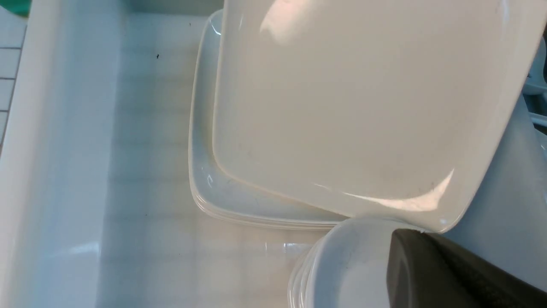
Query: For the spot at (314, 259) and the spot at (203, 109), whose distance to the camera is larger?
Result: the spot at (203, 109)
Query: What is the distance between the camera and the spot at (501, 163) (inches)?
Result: 12.9 in
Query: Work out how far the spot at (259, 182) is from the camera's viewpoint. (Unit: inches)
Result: 14.3 in
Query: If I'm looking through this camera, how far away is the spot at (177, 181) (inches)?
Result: 15.7 in
